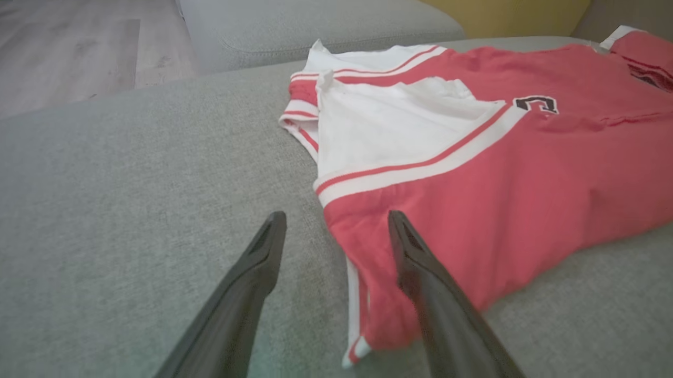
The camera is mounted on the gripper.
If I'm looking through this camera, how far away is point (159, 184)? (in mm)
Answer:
approximately 139 mm
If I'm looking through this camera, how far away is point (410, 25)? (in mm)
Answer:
approximately 496 mm
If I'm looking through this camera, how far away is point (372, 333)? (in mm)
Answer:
approximately 85 mm
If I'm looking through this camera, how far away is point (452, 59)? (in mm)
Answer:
approximately 238 mm
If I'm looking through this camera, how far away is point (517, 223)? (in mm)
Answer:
approximately 118 mm
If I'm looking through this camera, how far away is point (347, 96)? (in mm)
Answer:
approximately 185 mm
